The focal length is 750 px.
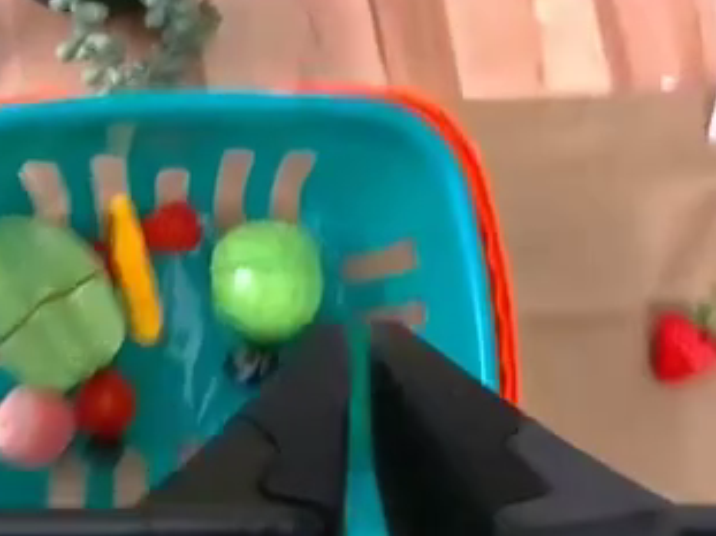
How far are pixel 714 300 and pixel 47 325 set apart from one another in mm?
330

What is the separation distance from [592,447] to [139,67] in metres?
0.285

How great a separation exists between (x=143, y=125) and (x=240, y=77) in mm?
113

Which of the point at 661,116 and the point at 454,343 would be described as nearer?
the point at 454,343

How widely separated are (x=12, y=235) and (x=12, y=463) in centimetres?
9.3

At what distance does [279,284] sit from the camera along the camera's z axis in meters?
0.312

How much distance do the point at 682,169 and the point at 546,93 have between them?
0.084 meters

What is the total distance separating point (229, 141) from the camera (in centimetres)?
28.5

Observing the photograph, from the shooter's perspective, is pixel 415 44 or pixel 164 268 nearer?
pixel 164 268

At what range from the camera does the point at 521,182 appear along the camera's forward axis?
1.274ft

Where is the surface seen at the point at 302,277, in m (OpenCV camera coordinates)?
(-0.024, 0.004, 0.318)

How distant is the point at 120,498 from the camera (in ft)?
1.041

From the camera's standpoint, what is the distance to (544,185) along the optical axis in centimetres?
39.1

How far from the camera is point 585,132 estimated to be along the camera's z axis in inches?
15.79

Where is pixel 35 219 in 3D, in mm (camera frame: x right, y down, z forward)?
(-135, -20, 301)

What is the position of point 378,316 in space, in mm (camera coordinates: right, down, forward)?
(9, 22, 353)

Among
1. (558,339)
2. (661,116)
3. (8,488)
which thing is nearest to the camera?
(8,488)

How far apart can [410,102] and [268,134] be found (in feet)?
0.180

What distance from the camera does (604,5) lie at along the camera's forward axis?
419 mm

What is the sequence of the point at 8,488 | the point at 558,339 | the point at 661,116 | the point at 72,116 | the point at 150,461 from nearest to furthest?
the point at 72,116
the point at 8,488
the point at 150,461
the point at 558,339
the point at 661,116

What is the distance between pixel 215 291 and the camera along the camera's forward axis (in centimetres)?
31.6

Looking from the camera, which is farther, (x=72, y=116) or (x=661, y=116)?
(x=661, y=116)

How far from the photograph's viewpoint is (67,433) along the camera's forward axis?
29.9 cm
